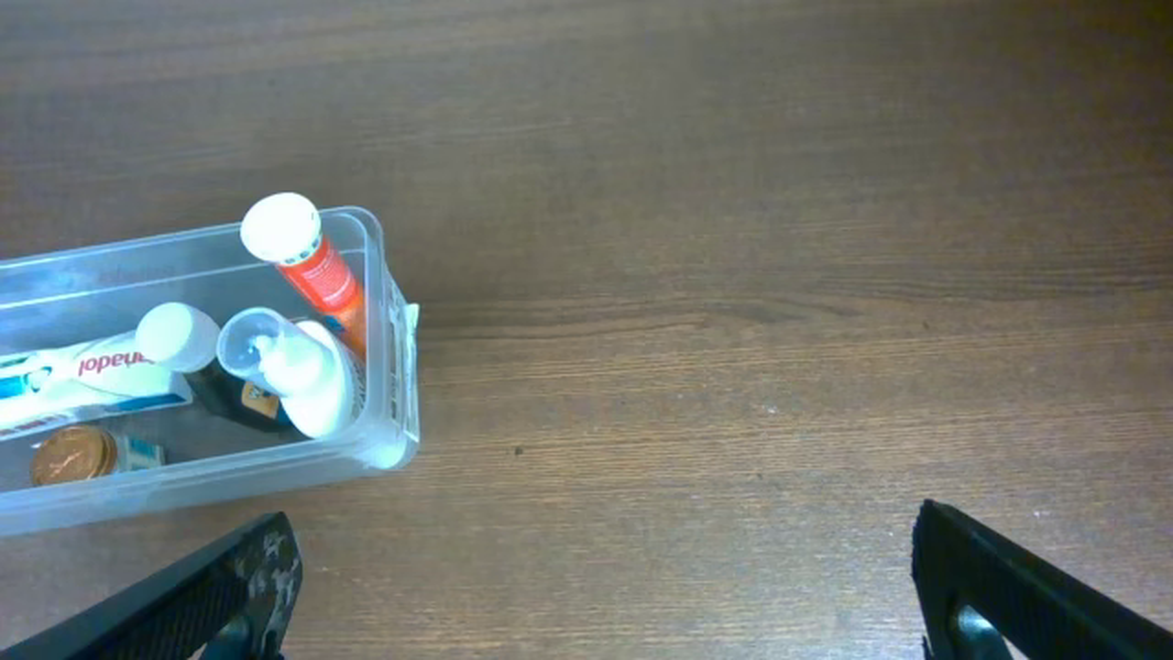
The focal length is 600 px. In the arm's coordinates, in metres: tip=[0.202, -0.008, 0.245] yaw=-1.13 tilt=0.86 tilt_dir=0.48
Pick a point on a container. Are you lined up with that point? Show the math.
Container: at (79, 294)
Spot straight below the gripper: (603, 584)
Offset right in the picture ≈ -0.302 m
Offset up in the picture ≈ 0.152 m
Picture right, in the arm's axes = (cos(yaw), sin(yaw)) = (cos(-1.13), sin(-1.13)) = (0.427, -0.904)
Picture up, in the arm's axes = (-sin(yaw), cos(yaw)) = (0.904, 0.427)
Move = offset right · picture right + offset up · picture up = -0.302 · (0.427, -0.904) + 0.152 · (0.904, 0.427) = (0.008, 0.338) m
New position = tip + move = (0.202, -0.008) + (0.008, 0.338) = (0.210, 0.330) m
Length of the move = √(0.008² + 0.338²) = 0.338 m
Lined up (within 0.02 m)? 0.338 ≥ 0.02, so no
